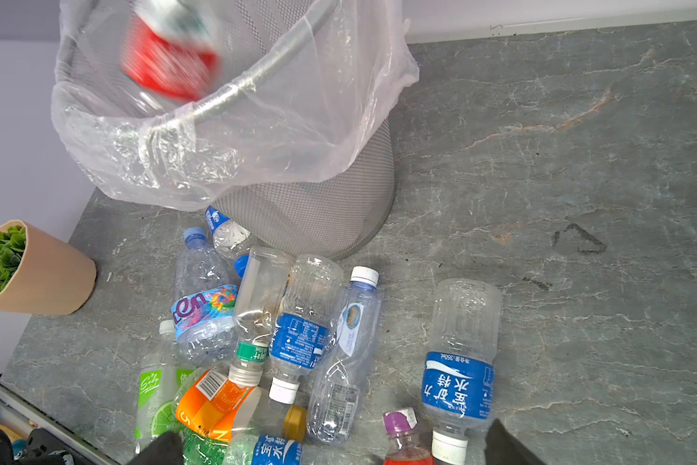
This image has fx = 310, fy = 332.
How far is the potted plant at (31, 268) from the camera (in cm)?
46.3
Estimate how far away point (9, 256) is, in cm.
49.4
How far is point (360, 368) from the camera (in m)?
0.344
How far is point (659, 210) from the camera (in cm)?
33.3
